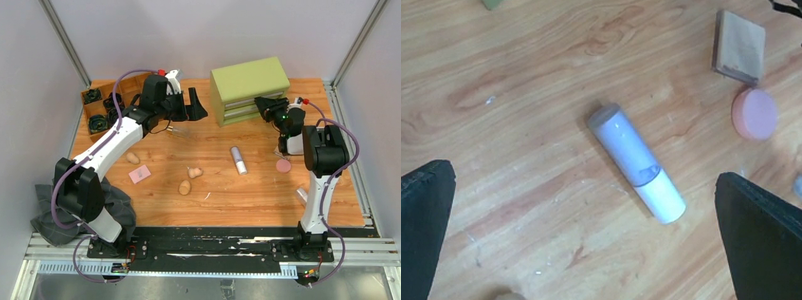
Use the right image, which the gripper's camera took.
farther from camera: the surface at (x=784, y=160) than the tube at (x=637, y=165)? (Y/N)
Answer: Y
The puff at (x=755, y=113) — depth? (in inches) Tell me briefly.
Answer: Looking through the camera, the puff at (x=755, y=113) is about 19.3 inches away.
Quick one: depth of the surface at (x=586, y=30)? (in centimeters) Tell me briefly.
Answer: The camera sees the surface at (x=586, y=30) at a depth of 39.9 centimeters.
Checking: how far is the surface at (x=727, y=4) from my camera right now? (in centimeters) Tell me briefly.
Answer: Along the camera's viewing axis, the surface at (x=727, y=4) is 49.8 centimeters out.
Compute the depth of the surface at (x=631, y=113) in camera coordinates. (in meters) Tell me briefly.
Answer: The surface at (x=631, y=113) has a depth from the camera of 0.423 meters.
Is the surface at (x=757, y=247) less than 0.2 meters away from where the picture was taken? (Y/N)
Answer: Y
